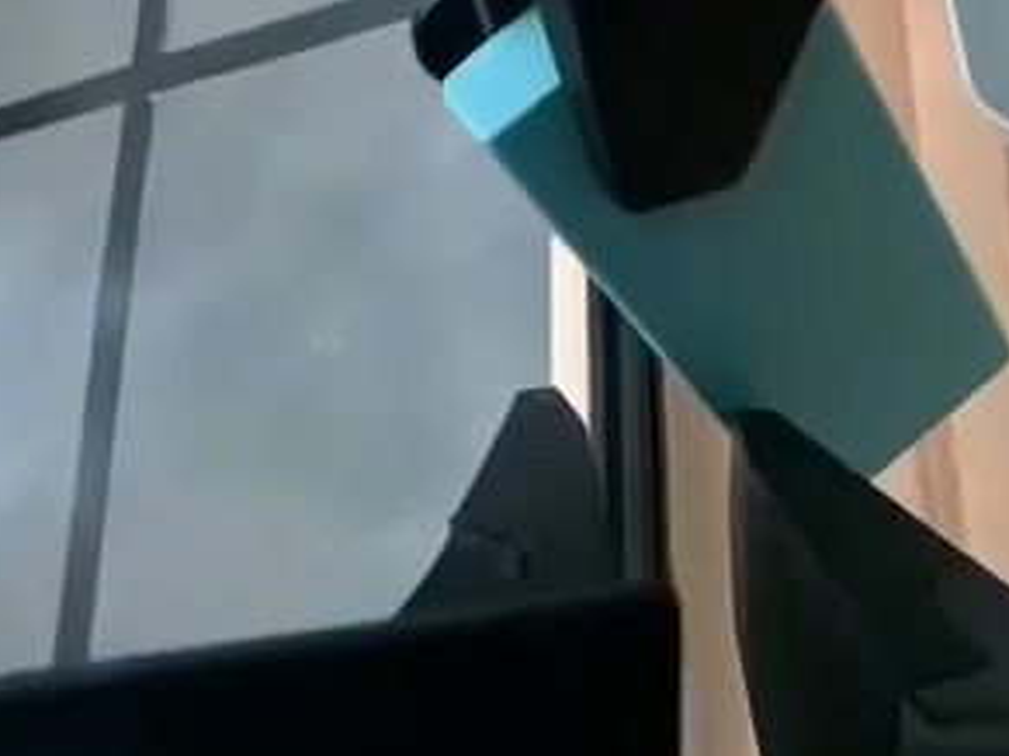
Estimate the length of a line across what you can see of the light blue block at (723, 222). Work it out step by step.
Physical size ≈ 3.1 cm
Edges: (624, 307), (875, 94)
Size in pixels = √((875 − 624)² + (307 − 94)²) = 329 px
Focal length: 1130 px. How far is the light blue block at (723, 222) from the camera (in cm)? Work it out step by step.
Depth = focal length × physical size / size in pixels = 1130 × 3.1 / 329 = 10.6 cm
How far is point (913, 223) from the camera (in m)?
0.11
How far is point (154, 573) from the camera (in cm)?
165.8
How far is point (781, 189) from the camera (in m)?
0.10
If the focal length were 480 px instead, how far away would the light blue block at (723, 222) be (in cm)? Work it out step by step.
Depth = focal length × physical size / size in pixels = 480 × 3.1 / 329 = 4.5 cm
